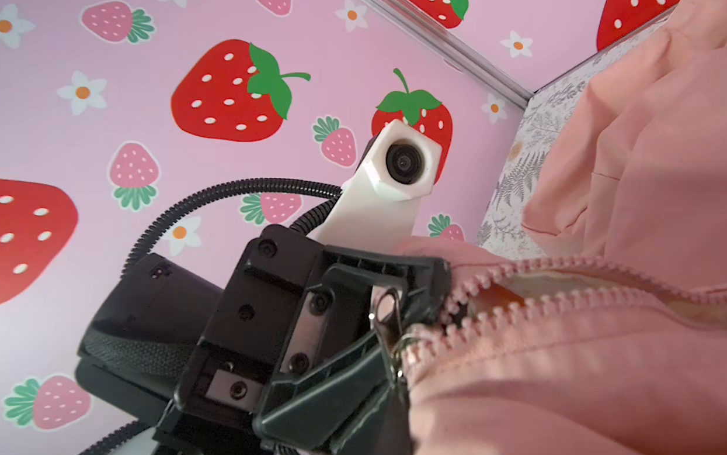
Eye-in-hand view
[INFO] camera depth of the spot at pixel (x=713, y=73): 25.7 cm.
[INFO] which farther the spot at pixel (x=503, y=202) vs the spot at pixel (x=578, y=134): The spot at pixel (x=503, y=202).
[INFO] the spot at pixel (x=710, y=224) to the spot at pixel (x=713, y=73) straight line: 12.3 cm.
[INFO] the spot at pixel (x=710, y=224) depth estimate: 22.2 cm.
